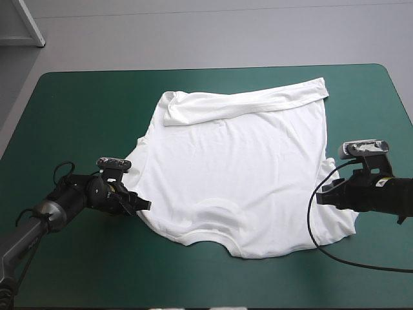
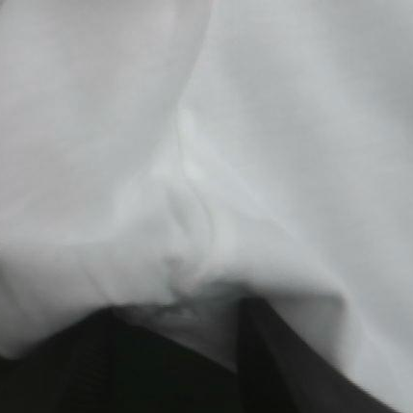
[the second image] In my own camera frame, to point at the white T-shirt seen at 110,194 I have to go up.
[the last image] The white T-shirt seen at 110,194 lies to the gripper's left.
